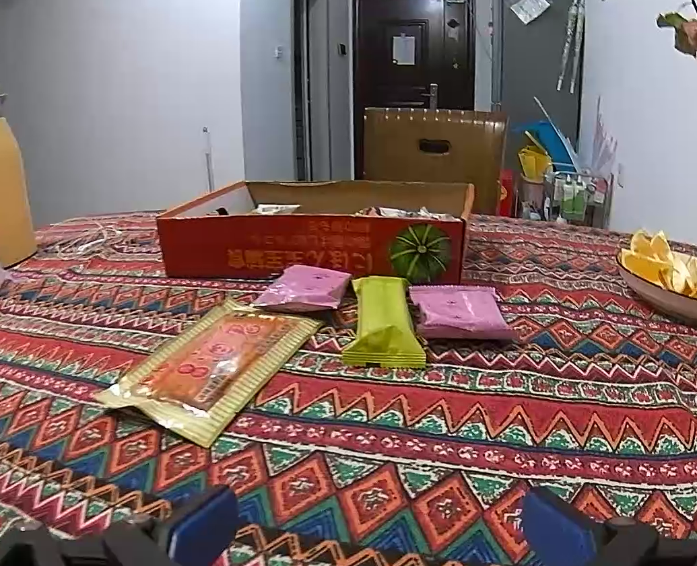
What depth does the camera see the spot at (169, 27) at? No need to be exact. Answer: 9 ft
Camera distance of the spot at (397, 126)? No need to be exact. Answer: 4 ft
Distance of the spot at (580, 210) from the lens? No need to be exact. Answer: 6 ft
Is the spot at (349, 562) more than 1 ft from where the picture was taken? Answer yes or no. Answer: No
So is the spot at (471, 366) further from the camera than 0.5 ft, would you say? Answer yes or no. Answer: Yes
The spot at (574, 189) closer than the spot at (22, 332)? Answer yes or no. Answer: No
